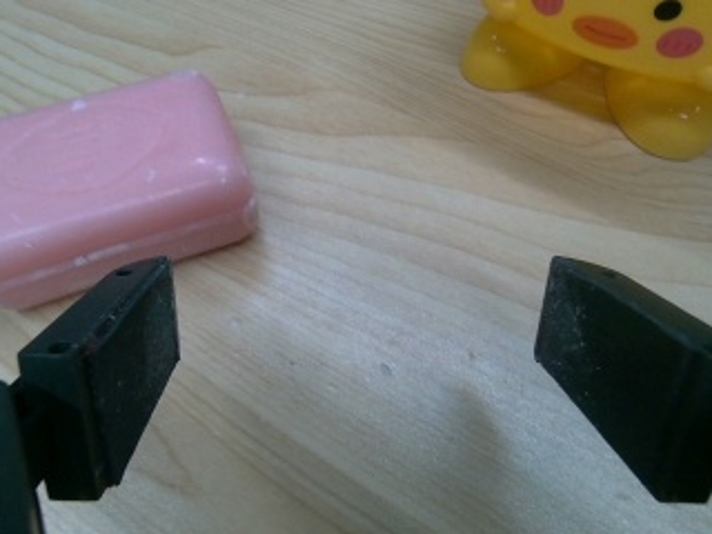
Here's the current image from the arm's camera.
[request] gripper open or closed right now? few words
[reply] Open, jaws apart
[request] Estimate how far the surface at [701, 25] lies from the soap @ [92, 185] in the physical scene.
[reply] About 155 millimeters, straight-line.
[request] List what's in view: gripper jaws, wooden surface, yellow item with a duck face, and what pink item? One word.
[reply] Soap
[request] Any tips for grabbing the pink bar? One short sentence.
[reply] Grip it gently but firmly across its narrower sides, since it may be slippery.
